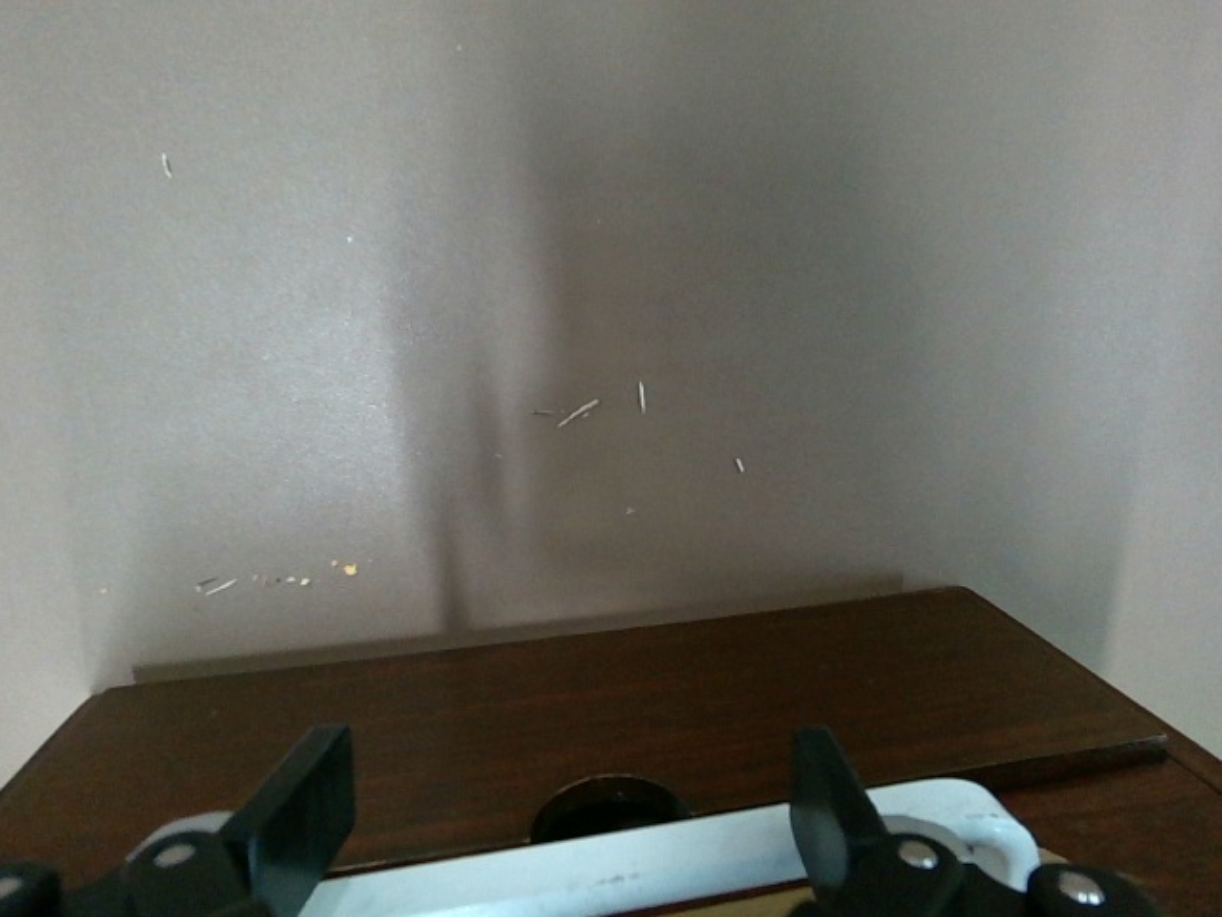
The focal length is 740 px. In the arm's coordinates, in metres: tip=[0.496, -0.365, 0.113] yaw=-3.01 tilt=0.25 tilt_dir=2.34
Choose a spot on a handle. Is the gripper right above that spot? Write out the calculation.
Handle: at (631, 870)
Where the gripper would land: (570, 746)
Offset right in the image ≈ 0.008 m
Offset up in the image ≈ -0.002 m
Image right, in the arm's axes = (cos(yaw), sin(yaw)) = (cos(-3.01), sin(-3.01)) = (-0.991, -0.131)
Image up, in the arm's axes = (-sin(yaw), cos(yaw)) = (0.131, -0.991)
Move = offset right × image right + offset up × image up = 0.008 × (-0.991, -0.131) + (-0.002) × (0.131, -0.991) = (-0.008, 0.001) m
Goal = tip + move = (0.496, -0.365) + (-0.008, 0.001) = (0.488, -0.364) m
Length of the move = √((-0.008)² + 0.001²) = 0.008 m
Lined up (within 0.02 m)? 0.008 < 0.02, so yes
